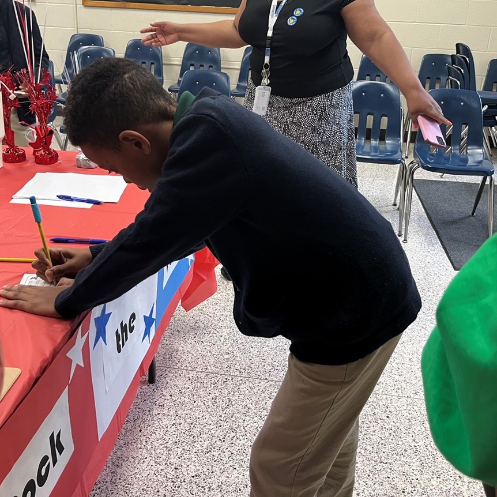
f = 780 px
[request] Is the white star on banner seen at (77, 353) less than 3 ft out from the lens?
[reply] No
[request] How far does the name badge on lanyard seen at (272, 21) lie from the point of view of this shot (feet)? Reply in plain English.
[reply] The z-distance from the camera to the name badge on lanyard seen at (272, 21) is 8.1 ft.
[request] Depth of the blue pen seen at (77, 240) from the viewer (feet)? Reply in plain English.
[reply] In camera coordinates, the blue pen seen at (77, 240) has a depth of 5.8 ft.
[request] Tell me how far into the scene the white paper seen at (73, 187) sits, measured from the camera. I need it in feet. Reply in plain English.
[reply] In this image, the depth of the white paper seen at (73, 187) is roughly 6.7 ft.
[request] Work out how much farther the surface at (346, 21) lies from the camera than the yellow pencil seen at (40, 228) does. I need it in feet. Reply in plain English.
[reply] The offset in depth of the surface at (346, 21) relative to the yellow pencil seen at (40, 228) is 2.7 ft.
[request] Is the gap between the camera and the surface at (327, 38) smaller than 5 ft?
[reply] No
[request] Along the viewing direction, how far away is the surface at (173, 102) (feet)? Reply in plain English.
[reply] The surface at (173, 102) has a depth from the camera of 5.0 ft.
